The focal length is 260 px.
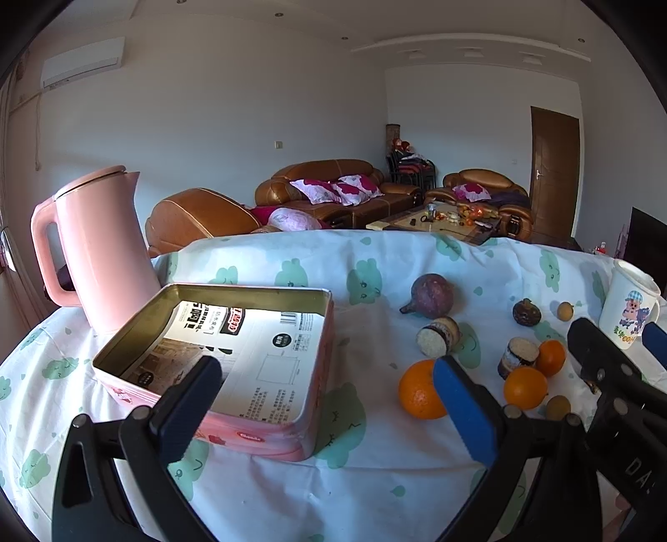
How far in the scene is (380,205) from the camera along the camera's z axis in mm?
2602

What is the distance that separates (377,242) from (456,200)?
129.44 inches

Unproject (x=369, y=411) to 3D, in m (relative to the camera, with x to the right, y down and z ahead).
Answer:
(0.031, 0.091, 0.167)

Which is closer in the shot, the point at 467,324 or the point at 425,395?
the point at 425,395

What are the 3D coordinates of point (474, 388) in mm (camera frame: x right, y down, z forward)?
(52, 37, 74)

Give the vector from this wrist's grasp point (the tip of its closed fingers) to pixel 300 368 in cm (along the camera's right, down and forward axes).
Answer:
(-2.3, 3.9, 8.6)

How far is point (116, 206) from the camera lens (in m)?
0.23

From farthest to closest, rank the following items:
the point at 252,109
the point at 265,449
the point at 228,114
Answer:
the point at 252,109
the point at 228,114
the point at 265,449

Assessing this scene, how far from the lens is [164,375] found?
20.0 centimetres

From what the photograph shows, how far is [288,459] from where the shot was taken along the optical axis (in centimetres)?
13.5

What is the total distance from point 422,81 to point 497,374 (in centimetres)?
489.9

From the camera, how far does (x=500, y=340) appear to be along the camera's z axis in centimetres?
22.3

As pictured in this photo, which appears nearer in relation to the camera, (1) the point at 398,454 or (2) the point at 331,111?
(1) the point at 398,454

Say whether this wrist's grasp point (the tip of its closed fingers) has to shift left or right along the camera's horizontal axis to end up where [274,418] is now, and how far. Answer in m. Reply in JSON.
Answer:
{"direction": "left", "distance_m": 0.038}

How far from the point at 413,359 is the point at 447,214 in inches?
78.54

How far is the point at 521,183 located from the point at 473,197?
1.22 m

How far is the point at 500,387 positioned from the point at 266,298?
245 millimetres

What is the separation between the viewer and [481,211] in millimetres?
1783

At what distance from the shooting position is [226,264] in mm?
334

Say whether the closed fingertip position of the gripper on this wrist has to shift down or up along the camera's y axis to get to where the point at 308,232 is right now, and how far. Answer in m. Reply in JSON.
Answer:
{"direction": "up", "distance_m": 0.108}

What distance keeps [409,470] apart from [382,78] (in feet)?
17.06

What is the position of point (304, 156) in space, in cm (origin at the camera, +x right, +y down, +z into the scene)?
(-27.7, -158.0, 285.1)

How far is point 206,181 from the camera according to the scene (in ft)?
6.87

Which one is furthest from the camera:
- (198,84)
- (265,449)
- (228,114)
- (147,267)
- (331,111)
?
(331,111)

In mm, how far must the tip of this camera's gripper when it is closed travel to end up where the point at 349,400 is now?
72

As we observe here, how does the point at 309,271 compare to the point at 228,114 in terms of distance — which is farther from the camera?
the point at 228,114

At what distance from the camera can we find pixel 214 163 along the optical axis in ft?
6.84
